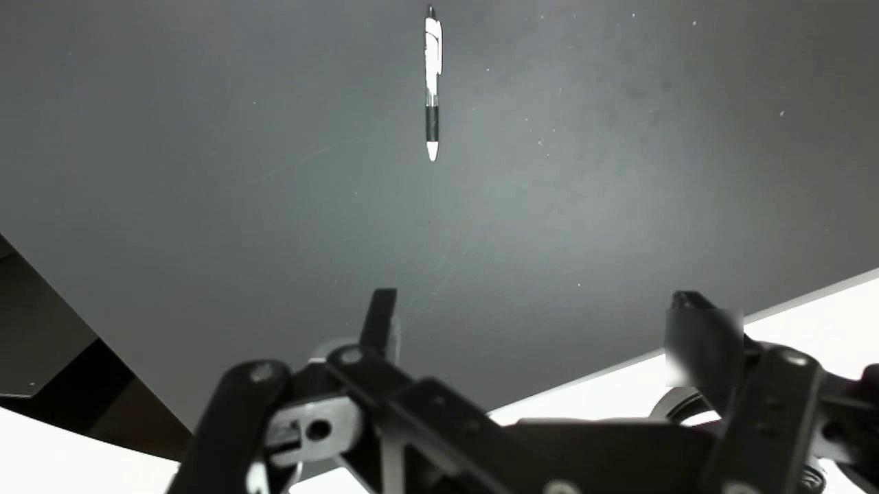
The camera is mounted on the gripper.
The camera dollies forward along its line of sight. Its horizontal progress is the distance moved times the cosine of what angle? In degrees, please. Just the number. 65
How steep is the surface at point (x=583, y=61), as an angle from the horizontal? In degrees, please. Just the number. 0
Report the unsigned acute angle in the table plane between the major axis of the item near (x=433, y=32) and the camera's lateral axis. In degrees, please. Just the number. 90
